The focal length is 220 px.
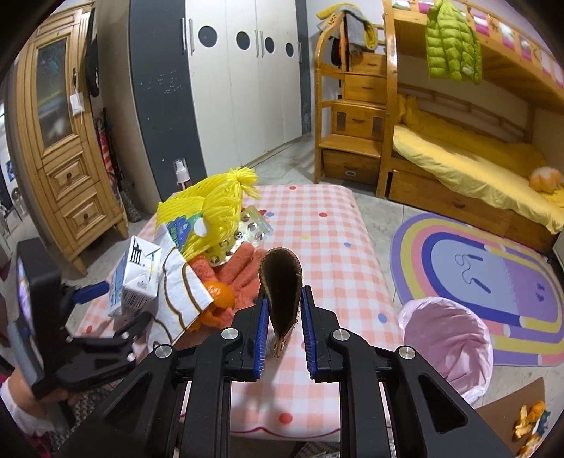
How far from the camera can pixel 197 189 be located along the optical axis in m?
0.291

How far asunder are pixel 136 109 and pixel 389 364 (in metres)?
1.236

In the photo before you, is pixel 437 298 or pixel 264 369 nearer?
pixel 264 369

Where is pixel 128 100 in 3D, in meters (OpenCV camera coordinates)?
(-0.803, -0.711, 0.719)

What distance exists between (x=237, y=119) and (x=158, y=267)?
5.043 ft

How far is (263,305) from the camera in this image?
10.0cm

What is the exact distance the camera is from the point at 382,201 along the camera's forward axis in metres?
1.247

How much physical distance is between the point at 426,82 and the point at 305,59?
1.409m

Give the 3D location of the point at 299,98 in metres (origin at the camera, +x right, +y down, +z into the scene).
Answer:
(0.161, -1.584, 2.066)

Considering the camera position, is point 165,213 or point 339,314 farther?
point 165,213

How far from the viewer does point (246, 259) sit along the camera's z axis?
0.826 ft

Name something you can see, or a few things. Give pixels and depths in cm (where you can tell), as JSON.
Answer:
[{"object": "pink-lined trash bin", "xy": [448, 345], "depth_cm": 38.1}, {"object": "curved brown leathery scrap", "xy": [282, 282]}, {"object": "blister pack", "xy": [247, 233], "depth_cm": 27.9}]

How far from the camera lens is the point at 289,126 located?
2072mm

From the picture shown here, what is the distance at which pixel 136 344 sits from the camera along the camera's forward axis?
0.654ft

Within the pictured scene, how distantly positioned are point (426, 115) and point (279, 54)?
1.577 m

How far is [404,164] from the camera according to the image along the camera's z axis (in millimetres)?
1073

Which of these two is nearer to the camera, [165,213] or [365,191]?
[165,213]

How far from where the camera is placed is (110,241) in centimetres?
107.8
